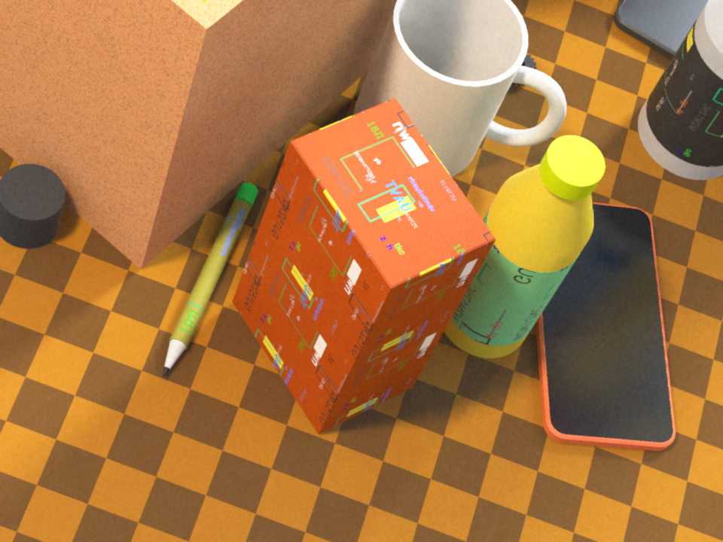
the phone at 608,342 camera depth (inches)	43.6
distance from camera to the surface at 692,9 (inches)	49.2
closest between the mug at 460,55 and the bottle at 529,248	bottle
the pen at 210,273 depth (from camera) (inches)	42.0
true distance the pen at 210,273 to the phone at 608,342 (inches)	9.0
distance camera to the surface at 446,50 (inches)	45.4
